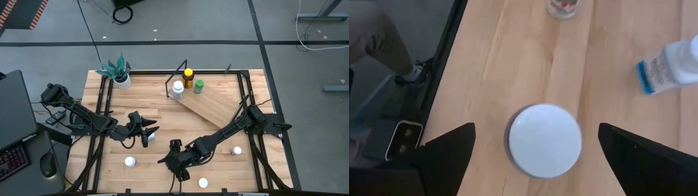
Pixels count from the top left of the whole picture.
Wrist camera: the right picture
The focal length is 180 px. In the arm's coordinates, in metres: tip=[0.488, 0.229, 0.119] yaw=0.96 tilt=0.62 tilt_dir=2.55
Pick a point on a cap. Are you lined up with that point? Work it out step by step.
Cap: at (543, 140)
Spot straight below the gripper: (538, 130)
Offset right in the picture ≈ 0.003 m
Offset up in the picture ≈ -0.006 m
Picture right, in the arm's axes = (cos(yaw), sin(yaw)) = (cos(0.96), sin(0.96)) = (0.574, 0.819)
Picture up, in the arm's axes = (-sin(yaw), cos(yaw)) = (-0.819, 0.574)
Move = offset right * picture right + offset up * picture up = 0.003 * (0.574, 0.819) + (-0.006) * (-0.819, 0.574) = (0.007, -0.001) m
Target = tip + move = (0.488, 0.229) + (0.007, -0.001) = (0.495, 0.228) m
Length of the move = sqrt(0.007^2 + (-0.001)^2) = 0.007 m
Lined up (within 0.02 m)? 0.007 < 0.02, so yes
